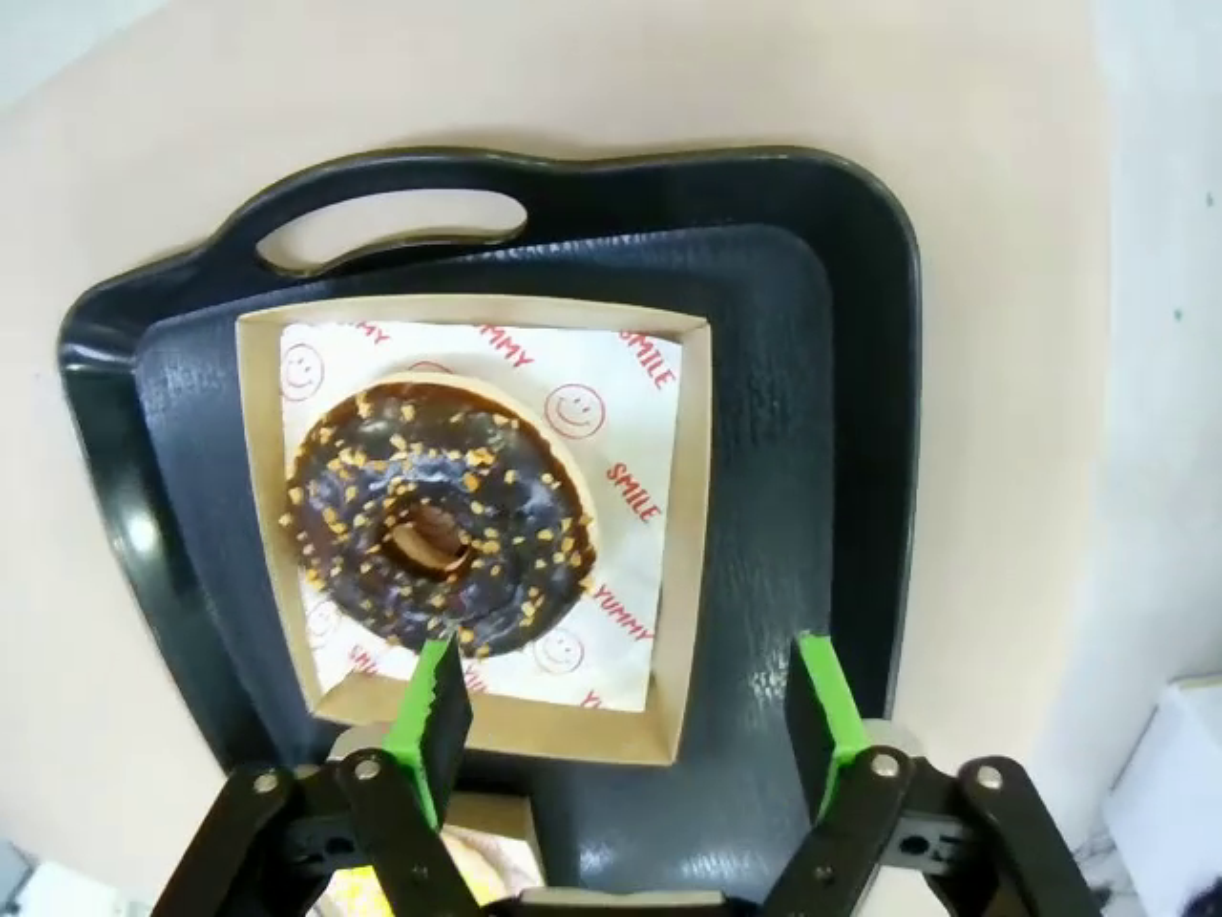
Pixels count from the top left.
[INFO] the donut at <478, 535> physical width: 9.3 centimeters
